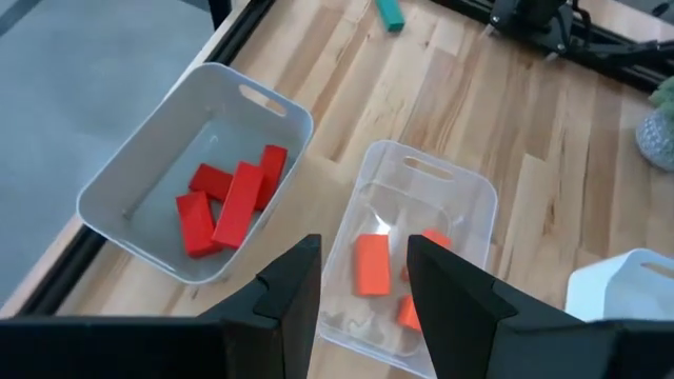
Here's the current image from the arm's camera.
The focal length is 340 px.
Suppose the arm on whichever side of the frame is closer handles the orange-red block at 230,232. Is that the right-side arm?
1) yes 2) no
2)
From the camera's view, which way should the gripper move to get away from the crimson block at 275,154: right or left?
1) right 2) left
1)
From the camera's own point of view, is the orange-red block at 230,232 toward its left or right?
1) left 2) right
1)
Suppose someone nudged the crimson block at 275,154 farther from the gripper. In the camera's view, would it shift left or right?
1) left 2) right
1)
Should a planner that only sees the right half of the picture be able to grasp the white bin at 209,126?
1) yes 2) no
2)
